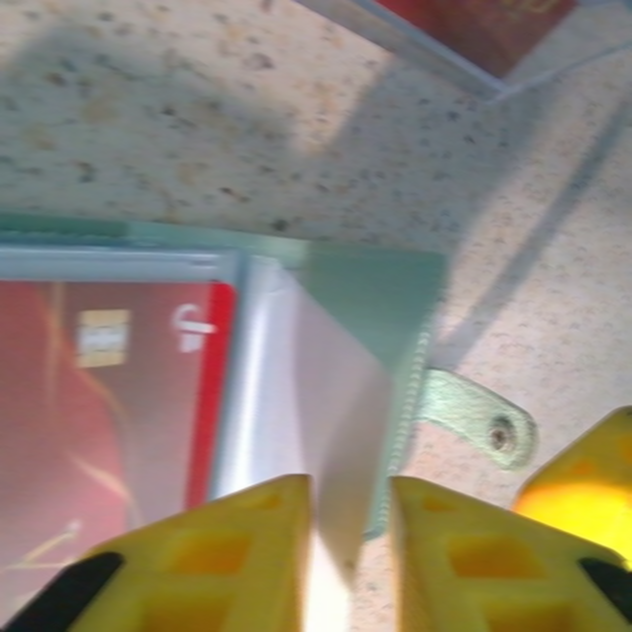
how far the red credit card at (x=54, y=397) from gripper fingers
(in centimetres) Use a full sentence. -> The gap from the gripper tips to the red credit card at (x=54, y=397) is around 6cm.
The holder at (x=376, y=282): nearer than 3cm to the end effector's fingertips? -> No.
